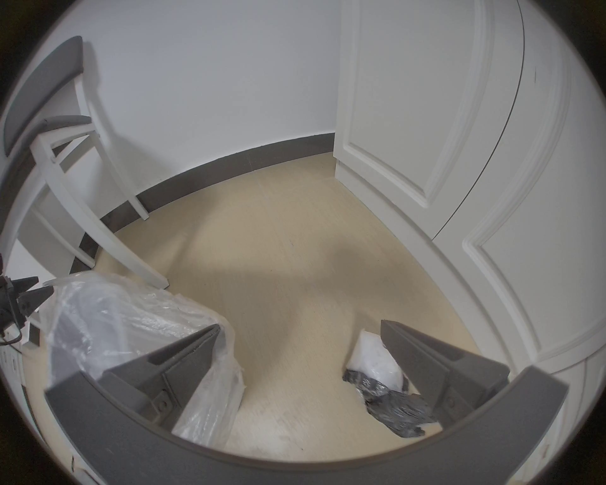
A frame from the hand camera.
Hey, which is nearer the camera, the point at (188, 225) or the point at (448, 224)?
The point at (448, 224) is closer.
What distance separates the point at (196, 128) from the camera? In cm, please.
Around 40.9 centimetres.
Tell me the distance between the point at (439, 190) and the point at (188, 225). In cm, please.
They're about 65.6 centimetres apart.
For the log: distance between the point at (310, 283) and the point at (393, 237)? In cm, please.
Just about 26.2 centimetres.
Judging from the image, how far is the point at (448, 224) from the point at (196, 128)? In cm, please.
They're about 73.3 centimetres apart.
